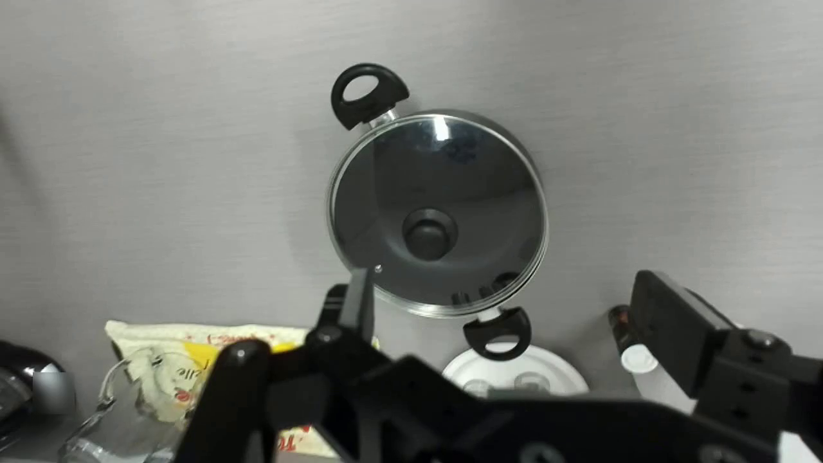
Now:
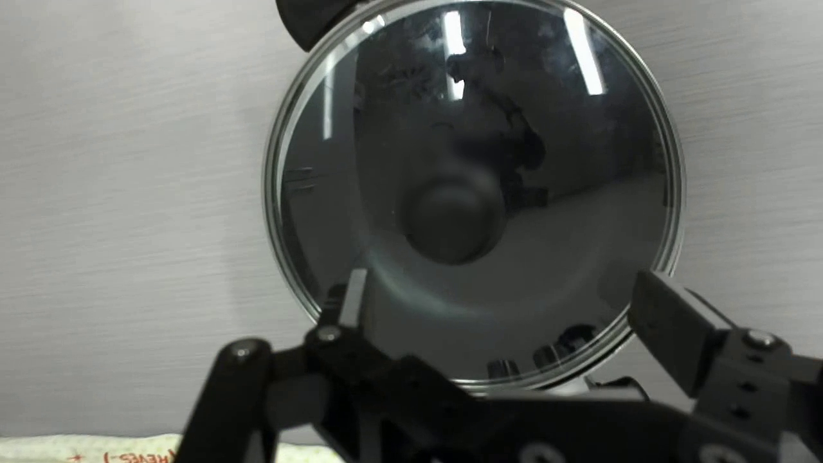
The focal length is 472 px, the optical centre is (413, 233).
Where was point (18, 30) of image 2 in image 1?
[128, 61]
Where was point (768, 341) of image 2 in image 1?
on the gripper
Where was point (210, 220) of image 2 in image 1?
[275, 198]
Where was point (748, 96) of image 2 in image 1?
[606, 150]
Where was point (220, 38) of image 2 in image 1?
[279, 83]
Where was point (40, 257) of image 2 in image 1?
[153, 214]
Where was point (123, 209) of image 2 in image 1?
[213, 187]
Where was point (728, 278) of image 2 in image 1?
[589, 249]
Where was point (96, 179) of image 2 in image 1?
[193, 167]
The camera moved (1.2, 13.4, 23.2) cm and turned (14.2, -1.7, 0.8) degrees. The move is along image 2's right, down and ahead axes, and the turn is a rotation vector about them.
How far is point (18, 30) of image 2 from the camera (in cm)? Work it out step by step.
Same point in image 1: (128, 61)
Lens distortion: small
With the camera's turn undone = (128, 61) rotated by (-14.2, 1.7, -0.8) degrees = (160, 190)
Disparity in y = 190 - 30 = 160 px
Pixels from centre = 190 - 233 = -43 px
Depth = (focal length · move down - pixels from centre · move ahead) / disparity = (472 · 13.4 - (-43) · 23.2) / 160 = (6324.8 - (-997.6)) / 160 = 7322.4 / 160 = 45.8 cm
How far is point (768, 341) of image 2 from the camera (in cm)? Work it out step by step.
Same point in image 1: it moves with the camera, so can't triangulate
Depth ≈ 11.4 cm
